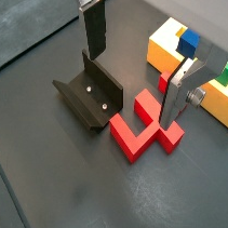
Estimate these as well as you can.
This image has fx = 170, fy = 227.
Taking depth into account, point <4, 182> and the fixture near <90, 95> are 19.6cm apart.
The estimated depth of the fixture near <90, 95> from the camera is 36.5cm.
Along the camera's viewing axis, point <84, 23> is 14.4cm out.
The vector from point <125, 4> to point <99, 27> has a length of 42.2cm.
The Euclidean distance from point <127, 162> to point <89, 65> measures 17.7cm.
